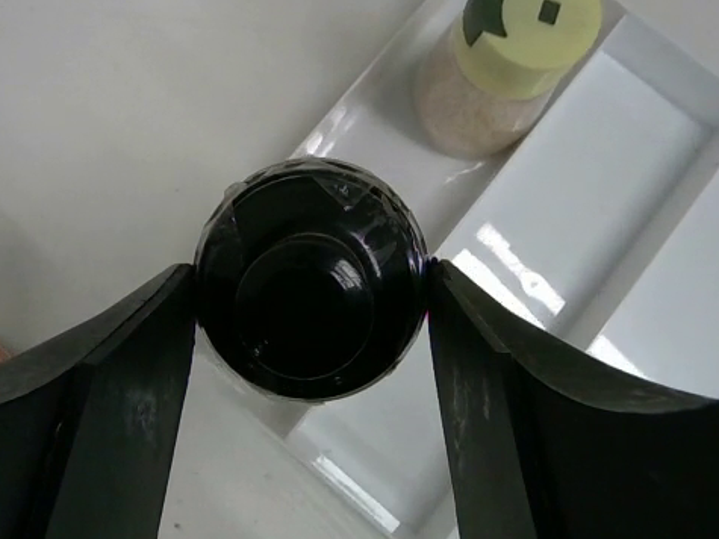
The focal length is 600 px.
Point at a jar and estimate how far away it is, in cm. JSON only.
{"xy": [529, 23], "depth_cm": 21.3}
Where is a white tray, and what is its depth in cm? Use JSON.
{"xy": [645, 224], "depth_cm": 31.0}
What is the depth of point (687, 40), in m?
0.333
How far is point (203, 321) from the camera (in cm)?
13.7
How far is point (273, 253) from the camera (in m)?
0.122
